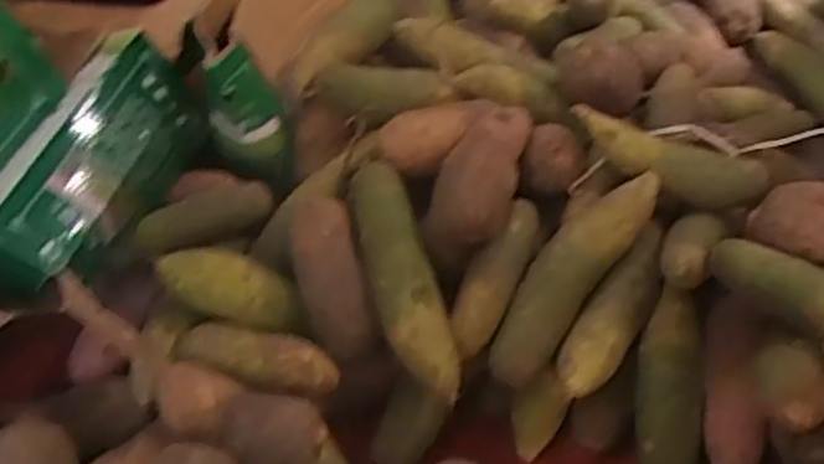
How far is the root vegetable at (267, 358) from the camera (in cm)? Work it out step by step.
Endpoints: (176, 345), (339, 374)
Physical size: about 14.7 cm
Apparent size = sqrt((339 - 176)^2 + (374 - 345)^2) = 166 px
Focal length: about 830 px
Distance from the camera = focal length * physical size / apparent size = 830 * 14.7 / 166 = 73.5 cm
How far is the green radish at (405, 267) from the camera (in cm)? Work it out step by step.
Endpoints: (376, 161), (449, 404)
Physical size: about 23.3 cm
Apparent size = sqrt((449 - 376)^2 + (404 - 161)^2) = 254 px
Distance from the camera = focal length * physical size / apparent size = 830 * 23.3 / 254 = 76.1 cm
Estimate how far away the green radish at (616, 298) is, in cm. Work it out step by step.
Endpoints: (663, 231), (567, 389)
Physical size: about 16.7 cm
Apparent size = sqrt((663 - 567)^2 + (389 - 231)^2) = 185 px
Distance from the camera = focal length * physical size / apparent size = 830 * 16.7 / 185 = 74.9 cm
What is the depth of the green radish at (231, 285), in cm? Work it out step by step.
Endpoints: (154, 264), (302, 306)
Physical size: about 14.2 cm
Apparent size = sqrt((302 - 154)^2 + (306 - 264)^2) = 154 px
Distance from the camera = focal length * physical size / apparent size = 830 * 14.2 / 154 = 76.5 cm
